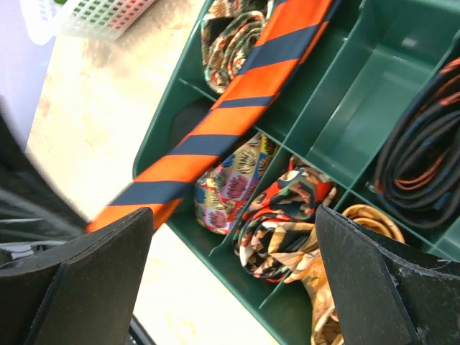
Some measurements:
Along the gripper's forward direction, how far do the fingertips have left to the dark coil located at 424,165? About 38 mm, forward only.
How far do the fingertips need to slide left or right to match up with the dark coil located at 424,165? Roughly 122 mm to the right.
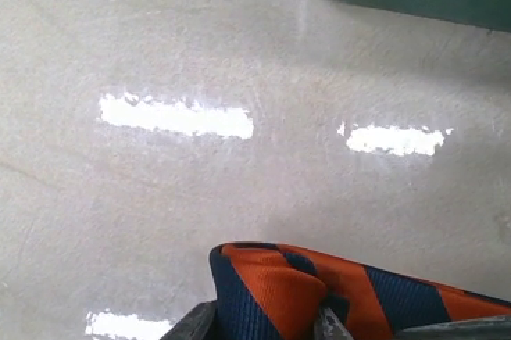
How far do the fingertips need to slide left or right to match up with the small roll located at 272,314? Roughly 3 mm to the right.
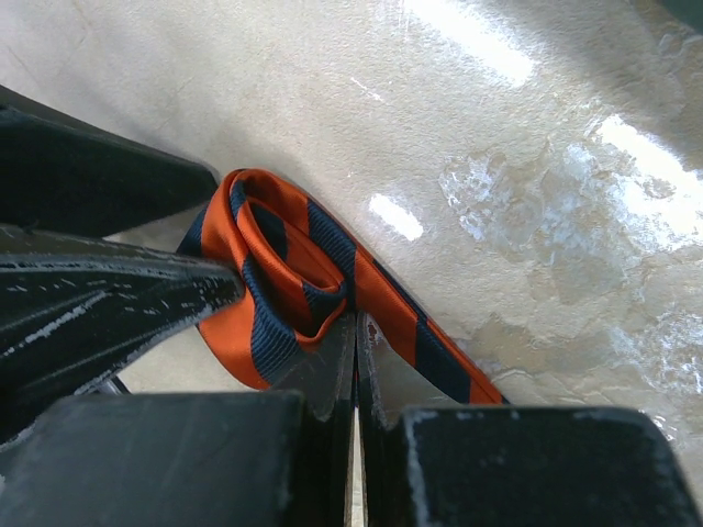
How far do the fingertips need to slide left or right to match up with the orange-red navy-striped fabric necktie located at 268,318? Roughly 25 mm to the left.
